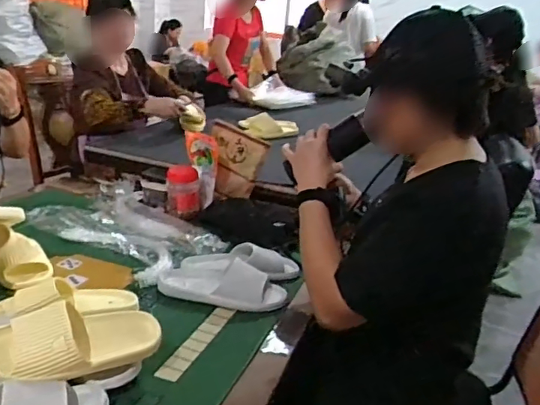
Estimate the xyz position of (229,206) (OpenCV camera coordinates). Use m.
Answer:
(-0.131, 0.014, 1.637)

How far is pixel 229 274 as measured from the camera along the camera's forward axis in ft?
3.74

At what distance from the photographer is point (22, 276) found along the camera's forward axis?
1.04 m

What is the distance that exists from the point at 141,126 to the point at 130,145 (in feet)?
0.75

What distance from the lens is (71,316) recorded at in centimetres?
77.9

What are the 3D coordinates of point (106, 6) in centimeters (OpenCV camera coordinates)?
(-70.6, -84.4, 223.2)

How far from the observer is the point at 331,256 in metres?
0.92

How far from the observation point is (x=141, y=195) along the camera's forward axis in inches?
65.35

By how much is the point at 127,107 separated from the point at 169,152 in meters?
0.35

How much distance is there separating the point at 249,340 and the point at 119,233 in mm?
476

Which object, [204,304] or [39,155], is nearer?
[204,304]

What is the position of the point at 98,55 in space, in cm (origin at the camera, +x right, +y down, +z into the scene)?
(-76.4, -65.5, 230.1)

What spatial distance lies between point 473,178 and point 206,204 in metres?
0.89

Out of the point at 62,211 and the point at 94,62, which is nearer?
the point at 62,211

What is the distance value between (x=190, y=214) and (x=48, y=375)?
88.2 cm

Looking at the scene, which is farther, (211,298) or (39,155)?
(39,155)

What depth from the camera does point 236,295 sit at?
1.09m

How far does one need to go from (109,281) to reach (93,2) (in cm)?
157.9

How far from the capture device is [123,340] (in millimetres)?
801

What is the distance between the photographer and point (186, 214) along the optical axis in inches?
61.79

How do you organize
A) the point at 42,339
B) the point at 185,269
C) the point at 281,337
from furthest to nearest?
the point at 185,269
the point at 281,337
the point at 42,339

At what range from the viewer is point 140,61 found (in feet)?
8.05

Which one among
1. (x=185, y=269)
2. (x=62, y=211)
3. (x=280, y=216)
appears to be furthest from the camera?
(x=280, y=216)
